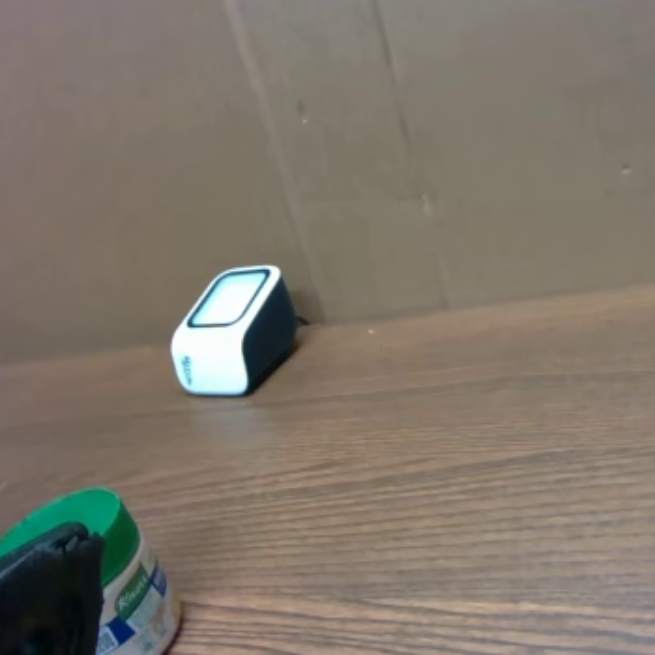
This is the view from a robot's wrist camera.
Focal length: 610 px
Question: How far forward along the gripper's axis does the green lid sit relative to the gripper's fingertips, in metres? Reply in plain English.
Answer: The green lid is 0.176 meters ahead.

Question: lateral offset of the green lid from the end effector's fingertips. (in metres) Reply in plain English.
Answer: That's 0.173 meters left.

